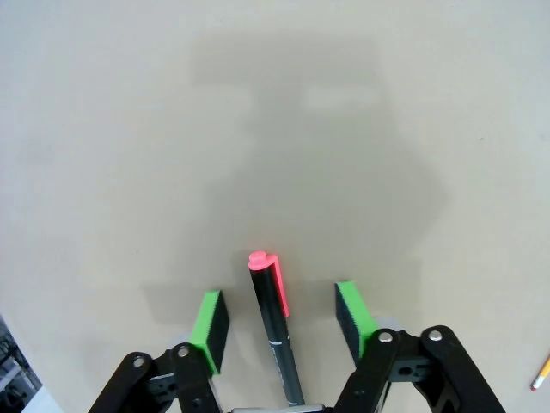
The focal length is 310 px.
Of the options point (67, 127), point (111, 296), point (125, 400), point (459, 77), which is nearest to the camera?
point (125, 400)

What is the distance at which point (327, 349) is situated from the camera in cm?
16.6

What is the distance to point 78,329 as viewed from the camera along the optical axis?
17.9 cm

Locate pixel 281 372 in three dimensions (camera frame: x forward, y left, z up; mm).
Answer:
(160, -2, -89)

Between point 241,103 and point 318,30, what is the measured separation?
0.155 ft

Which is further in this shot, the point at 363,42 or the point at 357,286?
the point at 357,286

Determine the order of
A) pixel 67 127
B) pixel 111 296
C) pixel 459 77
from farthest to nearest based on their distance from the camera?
pixel 111 296, pixel 67 127, pixel 459 77

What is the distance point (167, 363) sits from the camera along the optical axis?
3.91 inches

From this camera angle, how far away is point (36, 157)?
0.472 feet

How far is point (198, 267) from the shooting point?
15.5cm

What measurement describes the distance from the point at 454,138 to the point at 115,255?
0.185 meters

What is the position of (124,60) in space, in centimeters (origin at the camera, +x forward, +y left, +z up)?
(12.6, 7.4, 7.4)

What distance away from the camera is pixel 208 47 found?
123mm

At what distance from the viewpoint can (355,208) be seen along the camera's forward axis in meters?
0.140

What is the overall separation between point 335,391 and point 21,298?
0.242 meters

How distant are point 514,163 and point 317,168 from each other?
0.345 ft

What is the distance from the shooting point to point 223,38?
12.1 cm

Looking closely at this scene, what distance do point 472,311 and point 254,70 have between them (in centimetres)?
17.6

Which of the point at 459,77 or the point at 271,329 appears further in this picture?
the point at 271,329

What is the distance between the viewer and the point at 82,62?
12.7cm

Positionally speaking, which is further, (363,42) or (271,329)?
(271,329)

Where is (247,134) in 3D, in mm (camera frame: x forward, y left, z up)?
(134, 13, 35)

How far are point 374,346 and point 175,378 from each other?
0.066 meters
